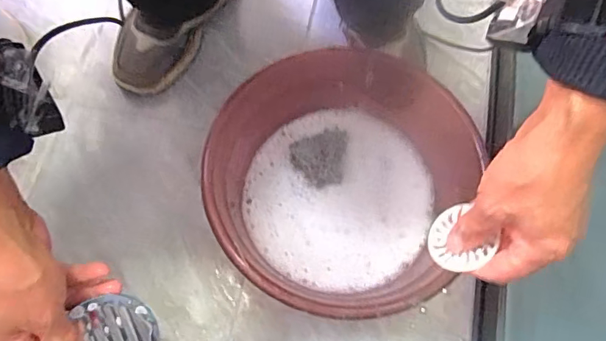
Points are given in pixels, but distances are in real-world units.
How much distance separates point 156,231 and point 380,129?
327 mm

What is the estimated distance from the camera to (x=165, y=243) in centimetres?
59.6

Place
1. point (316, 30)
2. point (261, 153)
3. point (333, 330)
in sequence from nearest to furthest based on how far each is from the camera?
point (333, 330)
point (261, 153)
point (316, 30)

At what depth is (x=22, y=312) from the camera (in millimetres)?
345

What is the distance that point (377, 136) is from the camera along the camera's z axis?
63.9 centimetres

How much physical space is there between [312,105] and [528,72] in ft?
0.938

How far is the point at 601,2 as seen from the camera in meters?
0.268

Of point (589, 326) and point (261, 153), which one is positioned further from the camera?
point (261, 153)

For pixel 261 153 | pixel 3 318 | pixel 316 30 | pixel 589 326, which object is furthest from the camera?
pixel 316 30

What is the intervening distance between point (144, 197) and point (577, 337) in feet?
1.706

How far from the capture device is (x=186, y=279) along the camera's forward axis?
1.902 feet

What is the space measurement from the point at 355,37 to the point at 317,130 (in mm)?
142

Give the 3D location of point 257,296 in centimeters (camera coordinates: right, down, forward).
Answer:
(-5.6, 15.5, 57.2)

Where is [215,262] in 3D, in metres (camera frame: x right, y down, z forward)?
(-0.110, 0.115, 0.586)

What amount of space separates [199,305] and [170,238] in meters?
0.093

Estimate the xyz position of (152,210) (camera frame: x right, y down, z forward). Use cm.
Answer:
(-19.8, 5.3, 61.4)

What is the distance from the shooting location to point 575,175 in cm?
29.7

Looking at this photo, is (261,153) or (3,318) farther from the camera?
(261,153)

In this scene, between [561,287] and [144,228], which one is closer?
[561,287]

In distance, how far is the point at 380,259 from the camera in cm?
58.1

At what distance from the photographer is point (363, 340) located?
1.838ft

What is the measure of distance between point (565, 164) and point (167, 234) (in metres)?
0.464

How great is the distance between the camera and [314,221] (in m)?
0.597
